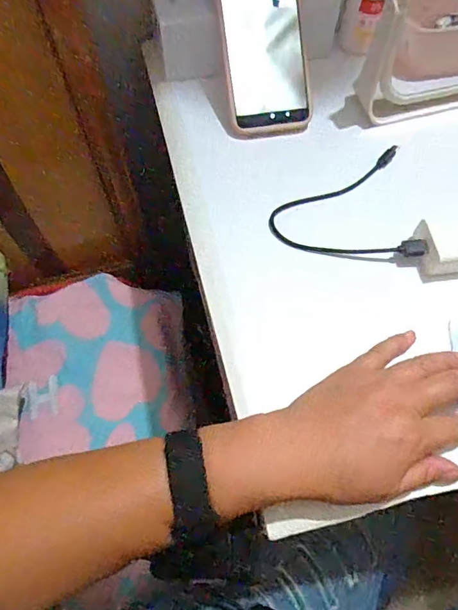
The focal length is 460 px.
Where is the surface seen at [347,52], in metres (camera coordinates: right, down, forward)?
(0.125, -0.265, 0.484)

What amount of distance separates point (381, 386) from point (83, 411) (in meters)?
0.439

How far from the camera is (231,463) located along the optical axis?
0.904 ft

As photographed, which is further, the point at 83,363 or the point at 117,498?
the point at 83,363

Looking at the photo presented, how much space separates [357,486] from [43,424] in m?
0.458

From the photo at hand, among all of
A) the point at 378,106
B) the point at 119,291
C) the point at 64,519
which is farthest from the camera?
the point at 119,291

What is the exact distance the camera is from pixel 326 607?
0.495 meters

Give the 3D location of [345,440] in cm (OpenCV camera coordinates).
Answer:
(7.2, 8.4, 28.5)

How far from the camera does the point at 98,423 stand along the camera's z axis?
2.024ft

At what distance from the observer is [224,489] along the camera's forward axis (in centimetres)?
26.9

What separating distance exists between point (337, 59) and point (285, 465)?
0.411m

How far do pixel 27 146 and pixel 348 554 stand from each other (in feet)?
2.122

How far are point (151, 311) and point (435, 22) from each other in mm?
566

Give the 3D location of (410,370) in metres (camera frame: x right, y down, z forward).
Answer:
(0.126, 0.046, 0.320)

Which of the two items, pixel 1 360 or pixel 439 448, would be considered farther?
pixel 1 360

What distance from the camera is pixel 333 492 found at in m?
0.281

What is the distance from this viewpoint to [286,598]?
1.580 feet

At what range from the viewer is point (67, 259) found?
0.725 metres

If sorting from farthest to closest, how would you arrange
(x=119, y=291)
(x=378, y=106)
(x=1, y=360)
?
1. (x=119, y=291)
2. (x=1, y=360)
3. (x=378, y=106)

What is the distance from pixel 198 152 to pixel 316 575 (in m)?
0.466

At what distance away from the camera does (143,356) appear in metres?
0.646

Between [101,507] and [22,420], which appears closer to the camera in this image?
[101,507]

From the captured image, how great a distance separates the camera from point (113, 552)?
29.0 centimetres
